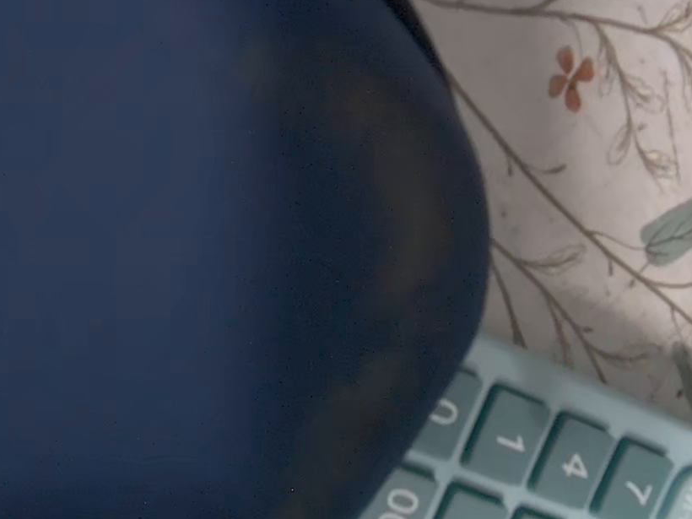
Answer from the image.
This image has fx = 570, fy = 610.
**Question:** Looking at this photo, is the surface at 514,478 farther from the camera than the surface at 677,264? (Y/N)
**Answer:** N

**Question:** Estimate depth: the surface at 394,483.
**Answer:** Roughly 115mm

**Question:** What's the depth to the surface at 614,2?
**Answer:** Roughly 128mm

